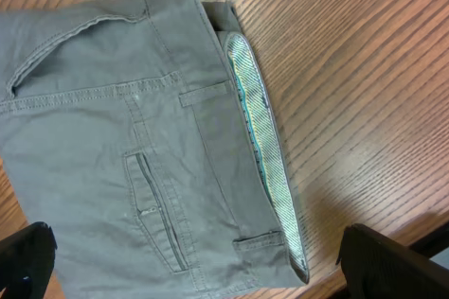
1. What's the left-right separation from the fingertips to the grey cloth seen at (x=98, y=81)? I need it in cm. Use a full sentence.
Measured sideways from the fingers, the position of the grey cloth seen at (x=98, y=81) is 9.3 centimeters to the left.
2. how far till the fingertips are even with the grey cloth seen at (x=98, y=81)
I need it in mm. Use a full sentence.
The forward distance from the fingertips along the tool axis to the grey cloth seen at (x=98, y=81) is 203 millimeters.
